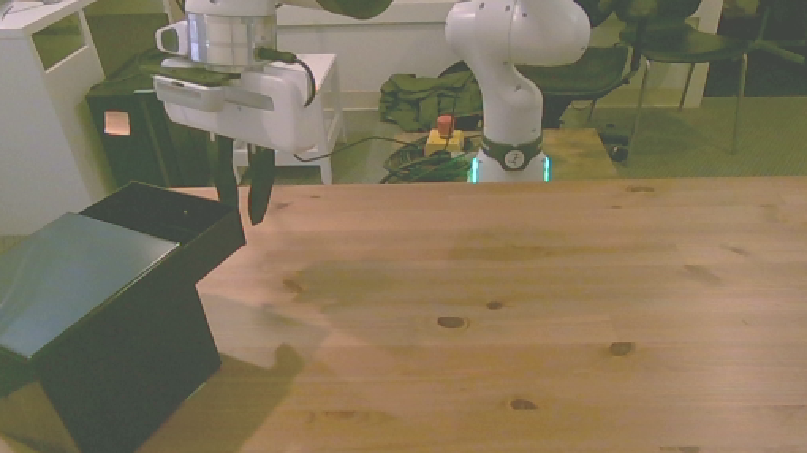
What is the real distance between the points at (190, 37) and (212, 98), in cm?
6.8
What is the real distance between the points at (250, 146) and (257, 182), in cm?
3.9
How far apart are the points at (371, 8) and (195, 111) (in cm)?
22.0
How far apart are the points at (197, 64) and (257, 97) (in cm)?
8.1
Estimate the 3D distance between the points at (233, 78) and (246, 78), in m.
0.014
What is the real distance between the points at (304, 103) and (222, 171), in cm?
15.3
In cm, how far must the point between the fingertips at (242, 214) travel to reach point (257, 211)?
3.6
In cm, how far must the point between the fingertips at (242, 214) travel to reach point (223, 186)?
3.8
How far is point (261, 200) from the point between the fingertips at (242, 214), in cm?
4.3
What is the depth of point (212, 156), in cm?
67.8
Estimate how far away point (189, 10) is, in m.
0.595
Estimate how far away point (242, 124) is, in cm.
62.6
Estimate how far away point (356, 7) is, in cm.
59.3
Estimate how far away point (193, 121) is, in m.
0.666
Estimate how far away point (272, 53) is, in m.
0.592
